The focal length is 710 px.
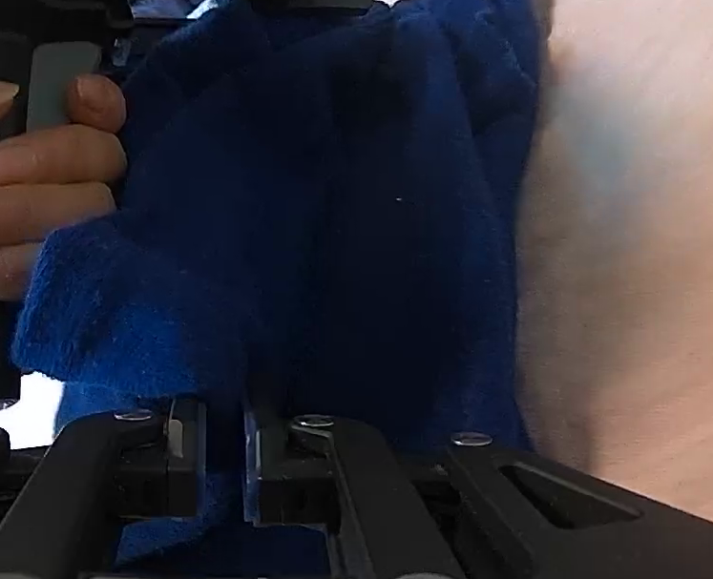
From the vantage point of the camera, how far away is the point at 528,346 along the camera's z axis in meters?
0.159

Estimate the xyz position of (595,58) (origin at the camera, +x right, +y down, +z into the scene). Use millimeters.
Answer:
(73, -66, 196)

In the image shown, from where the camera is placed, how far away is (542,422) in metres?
0.144

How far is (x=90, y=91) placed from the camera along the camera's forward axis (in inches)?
7.47

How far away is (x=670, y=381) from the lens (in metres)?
0.125

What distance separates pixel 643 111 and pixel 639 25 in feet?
0.121

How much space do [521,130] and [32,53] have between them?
0.495ft

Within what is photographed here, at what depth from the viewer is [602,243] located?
0.519ft

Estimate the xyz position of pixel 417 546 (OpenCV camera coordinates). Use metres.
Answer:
(0.007, 0.026, 0.070)

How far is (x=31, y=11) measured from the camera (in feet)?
0.634

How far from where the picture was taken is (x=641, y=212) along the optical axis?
0.504 ft

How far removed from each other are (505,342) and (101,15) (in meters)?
0.162

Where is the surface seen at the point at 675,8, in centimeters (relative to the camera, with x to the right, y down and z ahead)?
(9.4, -7.6, 17.7)

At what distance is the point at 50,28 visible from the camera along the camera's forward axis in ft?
0.660

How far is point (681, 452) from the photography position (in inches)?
4.53

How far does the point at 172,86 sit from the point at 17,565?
0.172 meters
